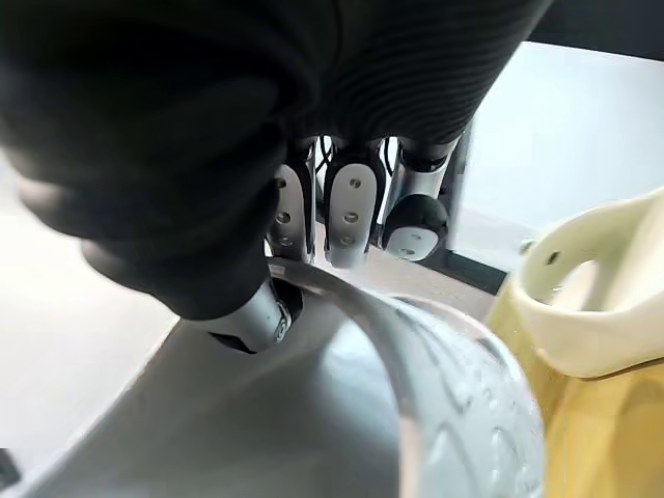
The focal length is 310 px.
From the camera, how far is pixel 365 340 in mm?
138

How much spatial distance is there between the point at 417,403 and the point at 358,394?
1.97 inches

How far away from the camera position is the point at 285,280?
11.3cm

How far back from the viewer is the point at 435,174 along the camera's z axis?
10.5cm

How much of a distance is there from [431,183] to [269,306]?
6.8 cm

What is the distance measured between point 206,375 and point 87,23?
0.409ft

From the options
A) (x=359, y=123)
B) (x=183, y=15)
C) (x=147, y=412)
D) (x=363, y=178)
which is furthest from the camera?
(x=147, y=412)

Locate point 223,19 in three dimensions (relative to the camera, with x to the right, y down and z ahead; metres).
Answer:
(-0.012, -0.029, 0.038)

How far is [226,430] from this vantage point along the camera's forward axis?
0.134 meters

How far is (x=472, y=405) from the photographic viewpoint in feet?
0.317

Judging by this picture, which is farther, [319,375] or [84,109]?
[319,375]

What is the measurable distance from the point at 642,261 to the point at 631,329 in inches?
1.65

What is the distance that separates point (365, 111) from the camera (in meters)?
0.066

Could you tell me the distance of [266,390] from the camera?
0.137m

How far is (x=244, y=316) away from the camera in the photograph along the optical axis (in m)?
0.084

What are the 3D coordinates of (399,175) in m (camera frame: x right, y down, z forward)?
(0.026, -0.029, 0.109)

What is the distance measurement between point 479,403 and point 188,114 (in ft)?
0.358

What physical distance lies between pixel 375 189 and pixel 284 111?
49 mm

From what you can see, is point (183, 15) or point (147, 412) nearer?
point (183, 15)

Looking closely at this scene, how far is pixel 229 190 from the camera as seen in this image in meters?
0.053

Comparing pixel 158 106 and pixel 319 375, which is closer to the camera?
pixel 158 106

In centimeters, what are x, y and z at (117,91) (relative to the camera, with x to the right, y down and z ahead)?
(-2.5, -2.0, 3.8)

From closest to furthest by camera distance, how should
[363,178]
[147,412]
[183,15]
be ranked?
[183,15] < [363,178] < [147,412]
